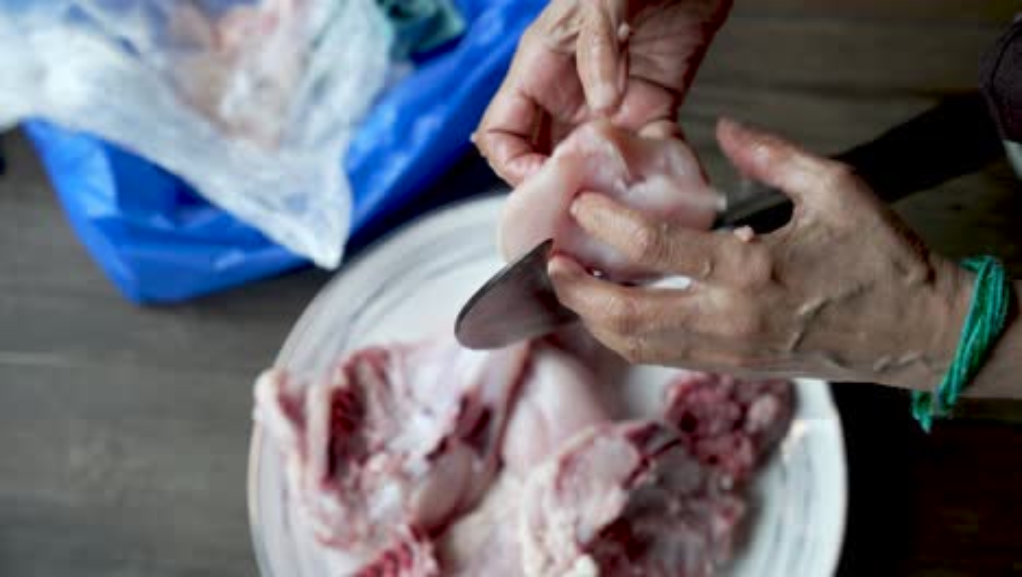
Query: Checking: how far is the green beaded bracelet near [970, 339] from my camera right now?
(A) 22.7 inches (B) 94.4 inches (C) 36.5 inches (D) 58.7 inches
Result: A
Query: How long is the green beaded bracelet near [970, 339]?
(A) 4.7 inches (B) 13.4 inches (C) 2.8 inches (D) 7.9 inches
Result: C
